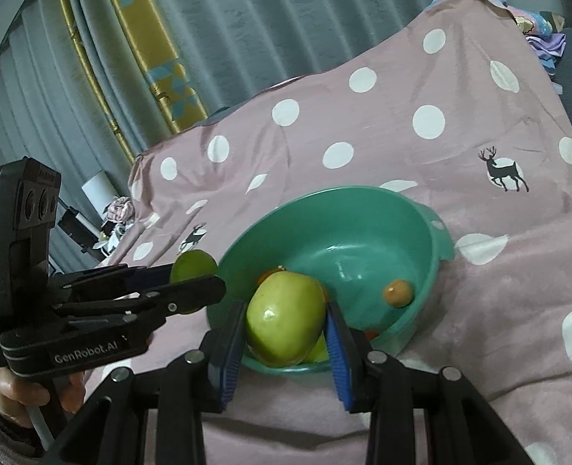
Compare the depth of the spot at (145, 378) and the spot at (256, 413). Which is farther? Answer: The spot at (256, 413) is more distant.
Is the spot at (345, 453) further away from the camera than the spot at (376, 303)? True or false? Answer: false
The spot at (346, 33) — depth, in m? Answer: Estimated at 0.722 meters.
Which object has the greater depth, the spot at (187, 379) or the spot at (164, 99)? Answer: It would be the spot at (164, 99).
